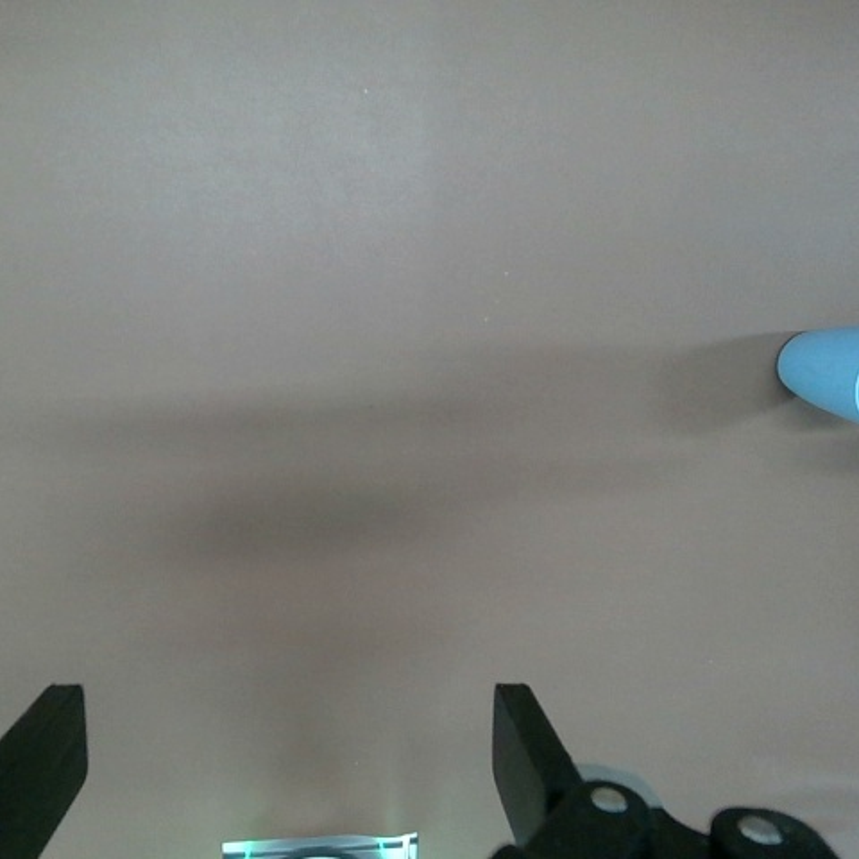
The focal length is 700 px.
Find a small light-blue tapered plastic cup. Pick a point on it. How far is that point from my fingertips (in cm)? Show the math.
Where the fingertips would meet: at (291, 699), depth ≈ 16.4 cm
Small light-blue tapered plastic cup: at (840, 367), depth ≈ 52.5 cm
Forward = object depth − fingertip depth = 52.5 − 16.4 = 36.1 cm
Right of the fingertips ≈ 39.6 cm
Down from the fingertips ≈ -11.5 cm
Straight-line distance = √(forward² + right² + down²) = √(36.1² + 39.6² + (-11.5)²) = 54.8 cm
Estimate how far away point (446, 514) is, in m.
0.613
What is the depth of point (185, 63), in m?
0.506
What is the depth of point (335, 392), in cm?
57.8
